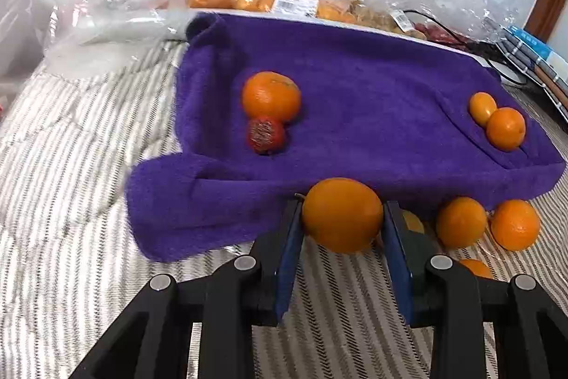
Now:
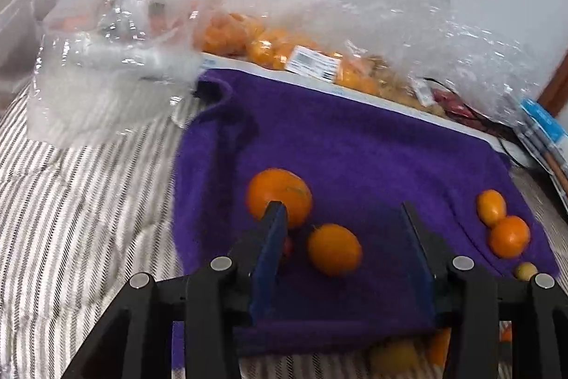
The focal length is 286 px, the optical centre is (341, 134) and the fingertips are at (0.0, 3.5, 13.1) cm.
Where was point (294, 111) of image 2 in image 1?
[279, 40]
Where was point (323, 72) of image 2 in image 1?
[304, 13]
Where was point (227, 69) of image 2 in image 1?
[216, 13]
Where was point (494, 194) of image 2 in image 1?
[485, 96]
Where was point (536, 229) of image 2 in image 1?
[532, 124]
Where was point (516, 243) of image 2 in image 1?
[514, 128]
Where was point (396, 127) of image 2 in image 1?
[378, 46]
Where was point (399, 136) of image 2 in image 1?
[382, 54]
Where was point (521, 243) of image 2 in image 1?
[519, 129]
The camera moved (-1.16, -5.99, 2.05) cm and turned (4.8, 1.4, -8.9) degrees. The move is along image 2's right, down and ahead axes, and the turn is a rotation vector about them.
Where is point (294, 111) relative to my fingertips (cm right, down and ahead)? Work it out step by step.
Match in image 1: (279, 40)
Lens distortion: too large to triangulate
Depth by eye ≈ 25.8 cm
Right of the camera = (x − centre x) × depth ÷ focal length = (294 − 341) × 25.8 ÷ 286 = -4.2 cm
Down from the camera = (y − centre y) × depth ÷ focal length = (111 − 134) × 25.8 ÷ 286 = -2.1 cm
From the fingertips = (right, down, depth) − fingertips = (-4.2, -2.1, 25.8) − (0.0, 3.5, 13.1) = (-4.2, -5.6, 12.7) cm
Between the fingers? no
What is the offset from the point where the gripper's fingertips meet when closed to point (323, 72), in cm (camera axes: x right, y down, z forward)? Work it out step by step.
Match in image 1: (304, 13)
Lens distortion: too large to triangulate
Depth by eye ≈ 32.9 cm
Right of the camera ≈ -2.1 cm
Down from the camera ≈ -7.3 cm
From the fingertips = (right, down, depth) − fingertips = (-2.1, -7.3, 32.9) − (0.0, 3.5, 13.1) = (-2.1, -10.8, 19.8) cm
Between the fingers? no
